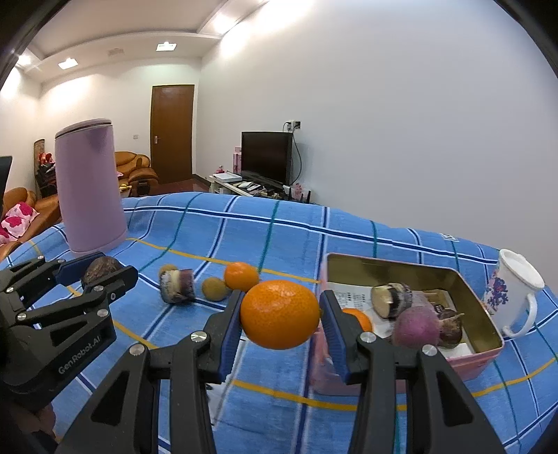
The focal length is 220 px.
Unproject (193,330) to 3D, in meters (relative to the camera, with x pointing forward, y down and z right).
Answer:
(0.185, 0.088, -0.087)

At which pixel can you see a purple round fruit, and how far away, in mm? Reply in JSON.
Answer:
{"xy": [417, 327], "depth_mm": 146}

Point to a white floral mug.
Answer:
(513, 293)

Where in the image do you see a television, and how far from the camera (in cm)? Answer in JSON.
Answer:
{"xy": [267, 157], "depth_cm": 185.7}

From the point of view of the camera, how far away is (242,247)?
31.0cm

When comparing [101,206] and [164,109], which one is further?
[164,109]

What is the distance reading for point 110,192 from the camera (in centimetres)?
27.5

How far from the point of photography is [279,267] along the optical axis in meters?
0.289

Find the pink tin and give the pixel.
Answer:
(488, 353)

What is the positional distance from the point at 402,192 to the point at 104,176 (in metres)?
1.344

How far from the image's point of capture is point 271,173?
185.5 cm

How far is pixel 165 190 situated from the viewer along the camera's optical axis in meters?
3.451

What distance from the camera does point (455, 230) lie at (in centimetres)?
88.3

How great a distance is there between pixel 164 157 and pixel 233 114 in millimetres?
2085

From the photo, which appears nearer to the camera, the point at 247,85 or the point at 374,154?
the point at 374,154

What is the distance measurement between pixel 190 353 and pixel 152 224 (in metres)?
0.362

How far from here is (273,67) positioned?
166.3 centimetres

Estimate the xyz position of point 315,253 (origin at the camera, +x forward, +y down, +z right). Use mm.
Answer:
(298, 18, 48)

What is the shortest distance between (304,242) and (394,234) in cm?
14.2

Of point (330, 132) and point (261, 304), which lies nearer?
point (261, 304)

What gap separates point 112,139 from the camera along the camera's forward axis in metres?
0.255
